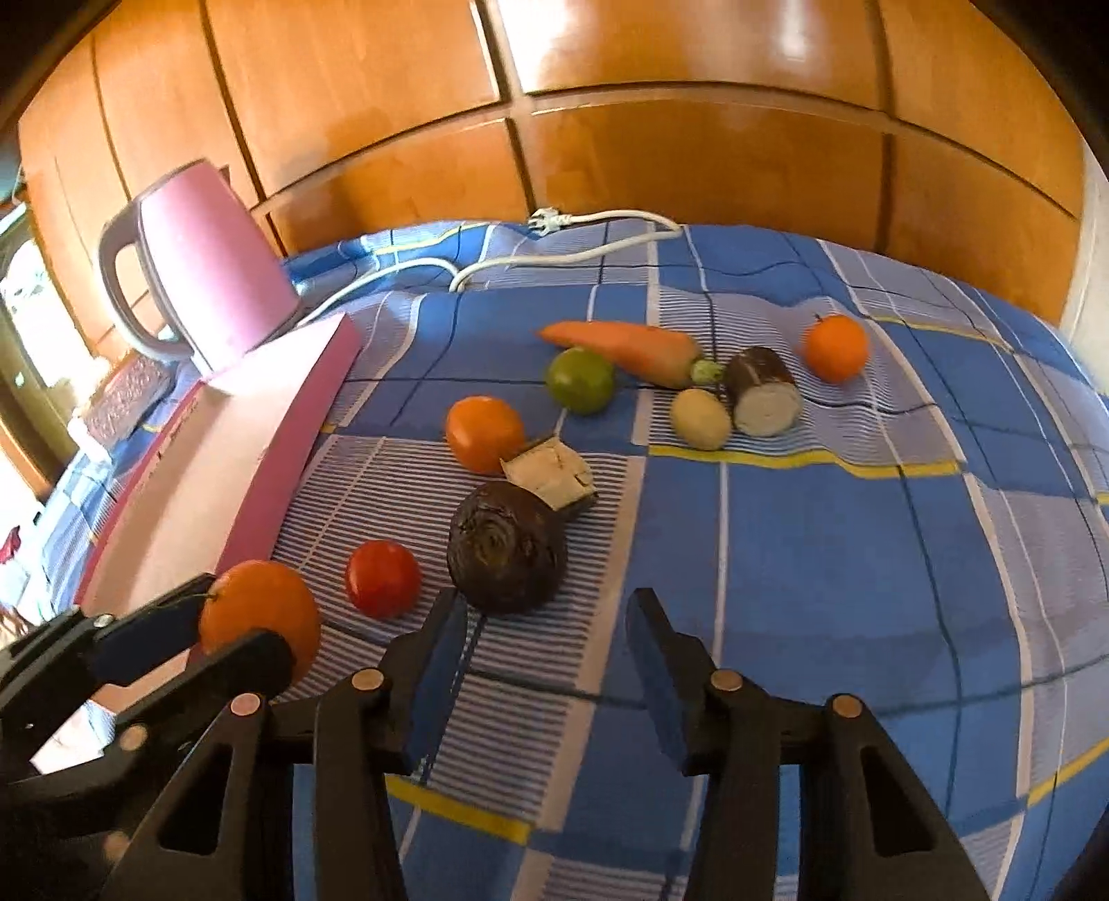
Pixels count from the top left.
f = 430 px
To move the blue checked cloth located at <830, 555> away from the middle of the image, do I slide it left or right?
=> right
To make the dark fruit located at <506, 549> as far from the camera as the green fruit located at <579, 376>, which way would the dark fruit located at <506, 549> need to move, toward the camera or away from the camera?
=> away from the camera
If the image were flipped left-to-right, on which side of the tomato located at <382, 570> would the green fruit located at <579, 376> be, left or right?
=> left
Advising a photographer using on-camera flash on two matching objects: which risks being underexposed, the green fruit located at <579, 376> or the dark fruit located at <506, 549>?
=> the green fruit
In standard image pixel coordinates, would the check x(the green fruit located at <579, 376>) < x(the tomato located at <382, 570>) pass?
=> no
